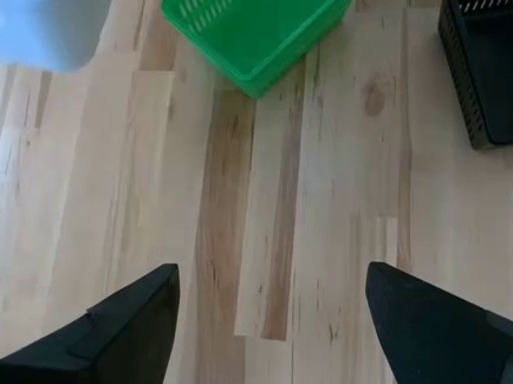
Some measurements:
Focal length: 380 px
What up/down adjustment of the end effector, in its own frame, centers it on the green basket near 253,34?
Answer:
up: 0.096 m
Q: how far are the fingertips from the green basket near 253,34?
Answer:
0.340 m
